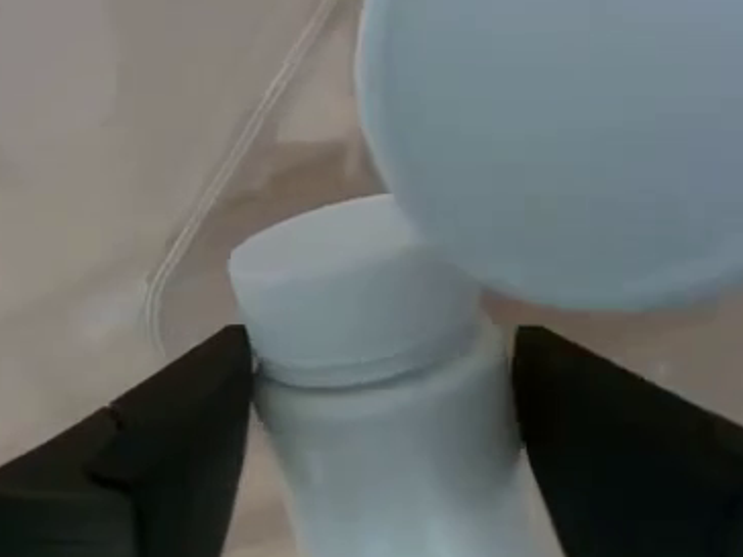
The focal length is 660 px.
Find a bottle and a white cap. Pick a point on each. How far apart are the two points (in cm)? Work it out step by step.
Bottle: pixel (384, 400), depth: about 9.3 cm
White cap: pixel (362, 309), depth: about 9.2 cm
Offset in the image plane: about 1.3 cm
Depth offset = 9.3 - 9.2 = 0.1 cm
Total distance = sqrt(offset in the image plane^2 + depth offset^2) = sqrt(1.3^2 + 0.1^2) = 1.3 cm
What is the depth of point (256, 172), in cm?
12.7
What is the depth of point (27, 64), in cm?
12.8
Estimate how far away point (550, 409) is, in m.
0.089
